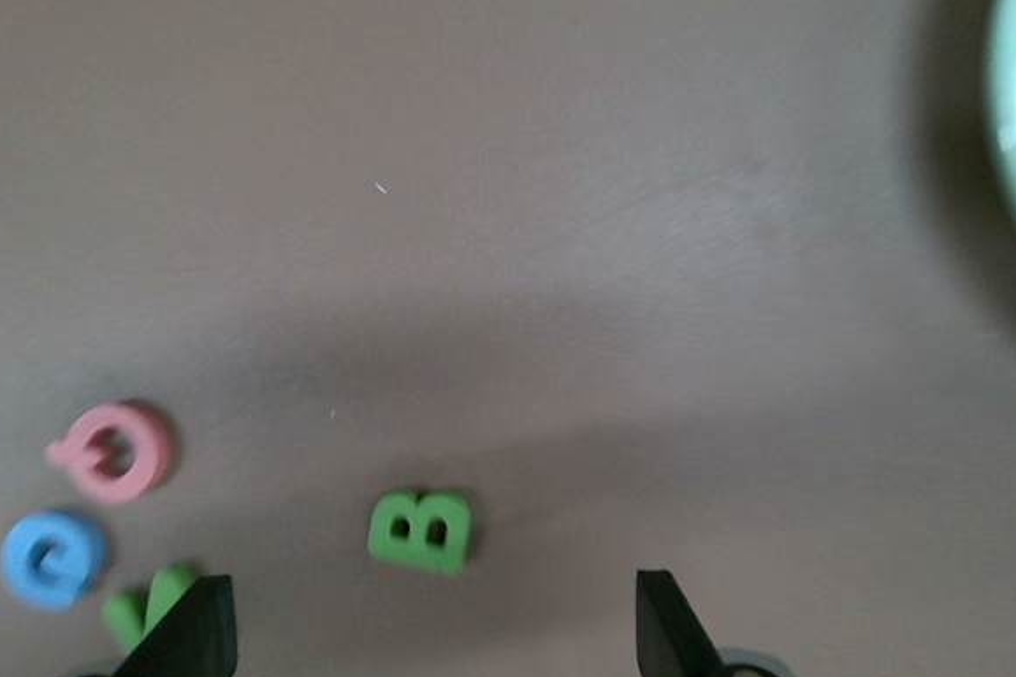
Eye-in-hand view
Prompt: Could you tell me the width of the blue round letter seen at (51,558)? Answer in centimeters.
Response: Around 3.4 centimeters

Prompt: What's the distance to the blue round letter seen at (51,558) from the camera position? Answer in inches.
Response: Around 9.1 inches

